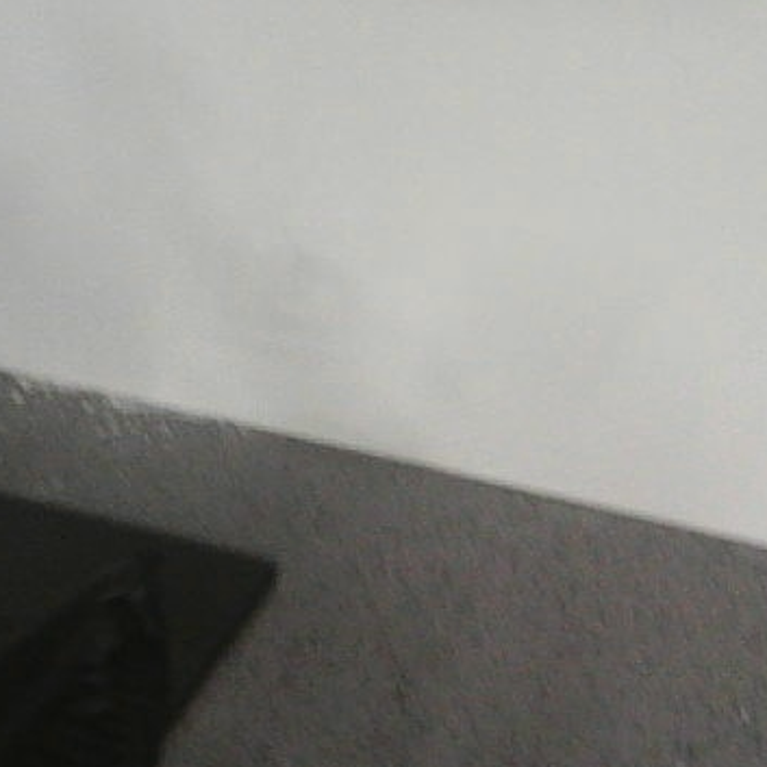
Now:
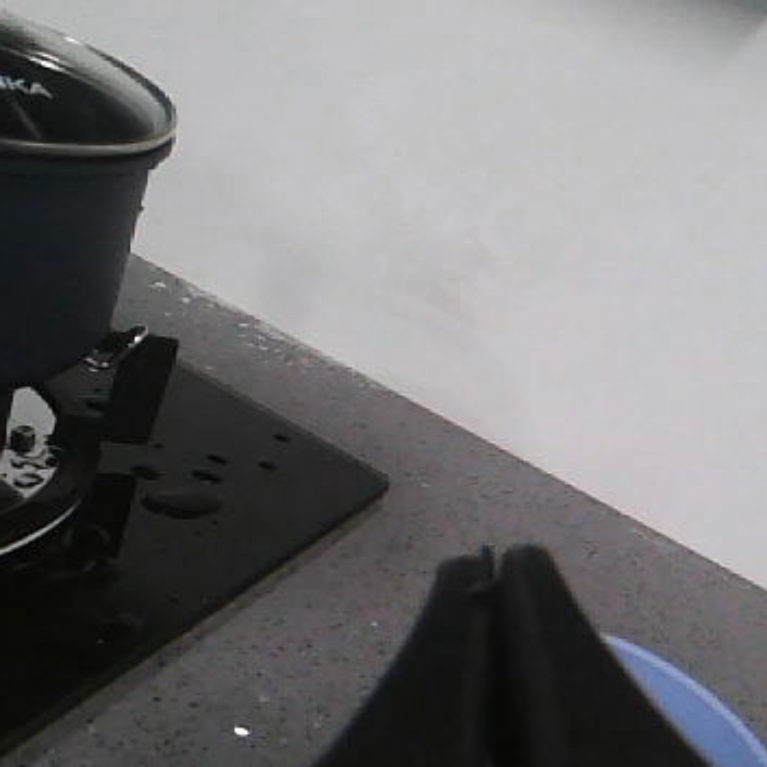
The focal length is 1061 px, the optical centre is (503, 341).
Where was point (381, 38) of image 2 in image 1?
[120, 59]
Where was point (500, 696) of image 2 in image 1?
on the gripper
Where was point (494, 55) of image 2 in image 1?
[250, 50]
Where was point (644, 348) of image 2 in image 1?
[513, 326]
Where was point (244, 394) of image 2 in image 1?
[96, 509]
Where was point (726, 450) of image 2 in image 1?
[629, 407]
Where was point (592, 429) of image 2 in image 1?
[485, 418]
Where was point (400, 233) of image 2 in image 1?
[219, 267]
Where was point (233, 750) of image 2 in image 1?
out of view
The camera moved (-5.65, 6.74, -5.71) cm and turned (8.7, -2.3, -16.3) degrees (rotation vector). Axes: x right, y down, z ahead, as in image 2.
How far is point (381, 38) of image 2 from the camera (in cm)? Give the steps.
Match in image 1: (120, 59)
Lens distortion: small
Corrected for the turn = (120, 59) rotated by (-8.7, 2.3, 16.3) degrees = (247, 141)
Disparity in x = 247 − 381 = -134 px
Pixels from centre = 247 − 503 = -256 px
Depth = (focal length × move right − pixels from centre × move ahead) / disparity = (1061 × (-5.65) − (-256) × (-5.71)) / (-134) = (-5994.65 − 1461.76) / (-134) = -7456.41 / (-134) = 55.6 cm
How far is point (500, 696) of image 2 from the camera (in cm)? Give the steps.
Match in image 1: it moves with the camera, so can't triangulate
Depth ≈ 8.9 cm
